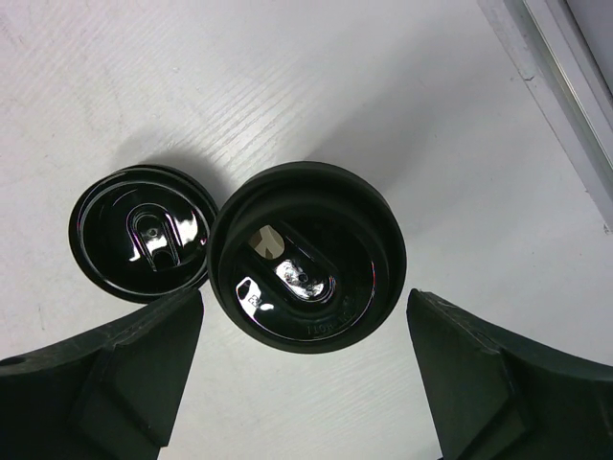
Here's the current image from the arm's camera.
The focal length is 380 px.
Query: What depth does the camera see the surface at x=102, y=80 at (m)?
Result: About 0.238 m.
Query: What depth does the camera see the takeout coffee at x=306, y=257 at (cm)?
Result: About 15.8 cm.
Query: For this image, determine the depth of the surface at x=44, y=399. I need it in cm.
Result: About 6.0 cm.
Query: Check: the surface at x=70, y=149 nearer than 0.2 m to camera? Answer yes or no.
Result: No.
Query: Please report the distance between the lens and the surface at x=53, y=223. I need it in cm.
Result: About 27.3 cm.
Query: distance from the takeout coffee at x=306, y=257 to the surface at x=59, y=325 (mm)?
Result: About 255 mm.
